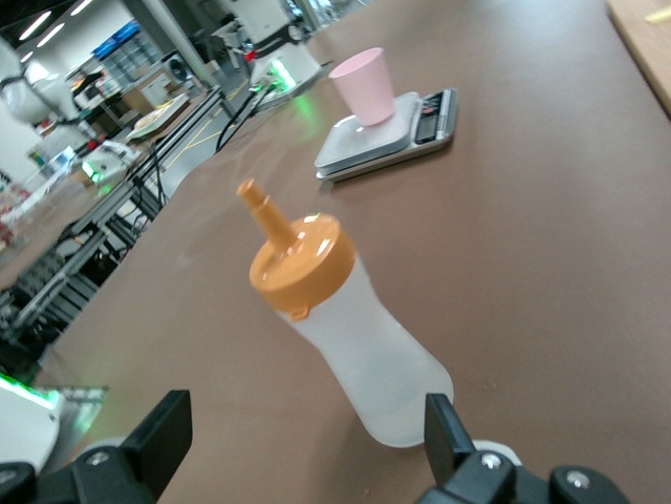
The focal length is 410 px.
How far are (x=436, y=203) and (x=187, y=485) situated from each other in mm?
356

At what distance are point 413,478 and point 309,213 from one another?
0.380 m

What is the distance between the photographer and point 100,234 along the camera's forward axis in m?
1.465

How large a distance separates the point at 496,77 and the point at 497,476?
61.0 centimetres

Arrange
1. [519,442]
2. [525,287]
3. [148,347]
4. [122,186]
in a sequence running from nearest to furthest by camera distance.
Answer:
[519,442], [525,287], [148,347], [122,186]

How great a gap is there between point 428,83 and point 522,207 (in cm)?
40.5

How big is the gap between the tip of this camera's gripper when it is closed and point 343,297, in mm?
50

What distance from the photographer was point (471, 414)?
0.263m

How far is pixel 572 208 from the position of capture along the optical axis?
34.4cm

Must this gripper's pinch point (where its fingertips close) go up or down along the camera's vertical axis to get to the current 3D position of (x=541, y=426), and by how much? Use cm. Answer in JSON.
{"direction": "down", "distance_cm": 4.2}

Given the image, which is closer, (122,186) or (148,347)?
(148,347)

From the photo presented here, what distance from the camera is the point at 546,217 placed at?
1.150 feet

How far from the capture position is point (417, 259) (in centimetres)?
39.2

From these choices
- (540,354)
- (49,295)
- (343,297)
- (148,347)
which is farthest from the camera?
(49,295)

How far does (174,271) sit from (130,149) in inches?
49.02

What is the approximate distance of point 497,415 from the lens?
0.835ft

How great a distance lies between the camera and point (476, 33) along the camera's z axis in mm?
754

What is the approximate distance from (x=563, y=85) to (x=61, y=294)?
1528mm

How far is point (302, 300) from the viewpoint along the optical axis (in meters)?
0.186

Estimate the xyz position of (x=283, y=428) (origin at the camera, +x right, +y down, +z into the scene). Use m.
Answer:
(-0.044, 0.141, 0.326)

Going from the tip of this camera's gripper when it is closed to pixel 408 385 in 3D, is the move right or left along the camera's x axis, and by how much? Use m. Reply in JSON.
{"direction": "right", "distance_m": 0.052}

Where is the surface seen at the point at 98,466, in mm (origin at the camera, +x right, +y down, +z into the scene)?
(-61, 54, 102)

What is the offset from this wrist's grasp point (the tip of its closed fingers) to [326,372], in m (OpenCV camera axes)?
(0.001, 0.042, 0.183)

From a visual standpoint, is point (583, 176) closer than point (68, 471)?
No

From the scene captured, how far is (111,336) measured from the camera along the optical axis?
596 millimetres

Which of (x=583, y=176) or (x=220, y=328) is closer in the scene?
(x=583, y=176)

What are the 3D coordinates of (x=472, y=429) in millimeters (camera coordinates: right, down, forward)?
(85, 112, 256)
